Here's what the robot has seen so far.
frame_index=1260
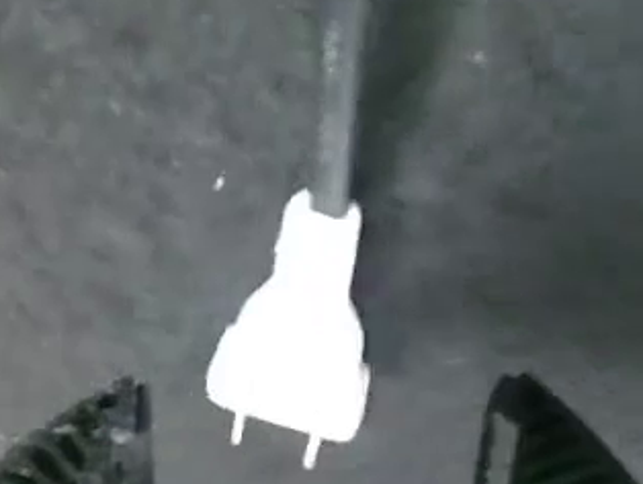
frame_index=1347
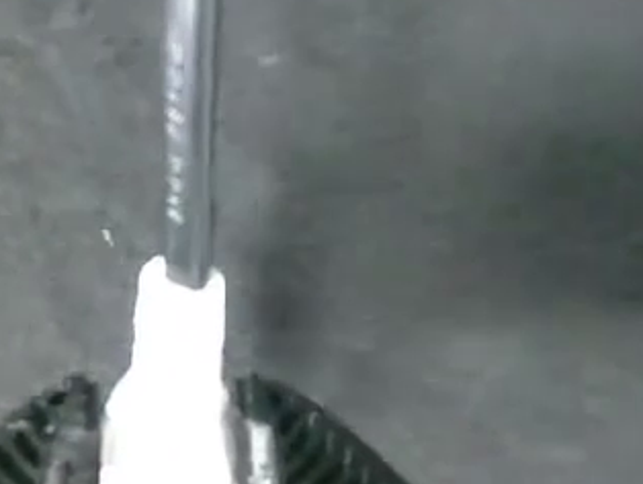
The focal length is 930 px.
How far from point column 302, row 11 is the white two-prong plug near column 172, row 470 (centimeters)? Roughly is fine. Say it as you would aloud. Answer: Six centimetres.
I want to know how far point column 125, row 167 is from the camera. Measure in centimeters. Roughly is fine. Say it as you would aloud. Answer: Thirteen centimetres.
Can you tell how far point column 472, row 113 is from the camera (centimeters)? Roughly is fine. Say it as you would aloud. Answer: Twelve centimetres.
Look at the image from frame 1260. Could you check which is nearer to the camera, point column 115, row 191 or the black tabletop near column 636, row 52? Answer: The black tabletop near column 636, row 52.
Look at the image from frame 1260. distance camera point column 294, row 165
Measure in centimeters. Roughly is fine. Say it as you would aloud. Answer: Thirteen centimetres.
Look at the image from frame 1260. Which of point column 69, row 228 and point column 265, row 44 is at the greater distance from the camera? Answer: Point column 69, row 228.
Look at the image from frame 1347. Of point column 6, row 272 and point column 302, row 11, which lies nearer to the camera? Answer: Point column 302, row 11.
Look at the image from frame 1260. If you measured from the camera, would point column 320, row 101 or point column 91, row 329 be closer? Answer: Point column 320, row 101.
